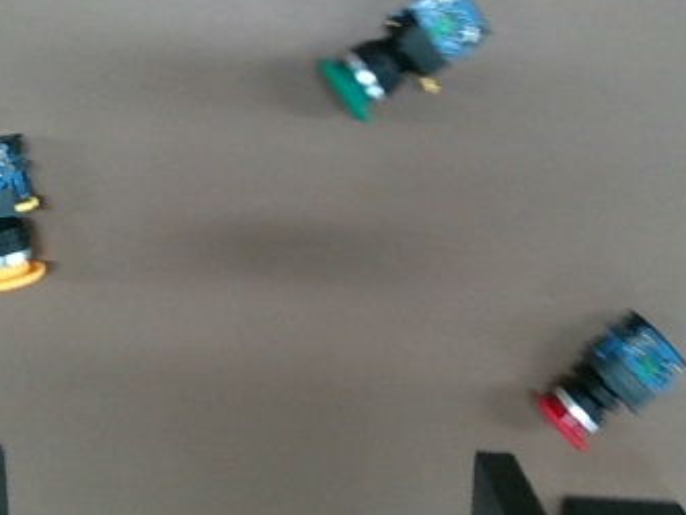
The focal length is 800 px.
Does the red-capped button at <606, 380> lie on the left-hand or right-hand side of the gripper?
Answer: right
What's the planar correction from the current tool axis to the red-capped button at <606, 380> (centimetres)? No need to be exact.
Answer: 18 right / 8 down
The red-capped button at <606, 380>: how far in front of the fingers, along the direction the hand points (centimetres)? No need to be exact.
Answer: 26
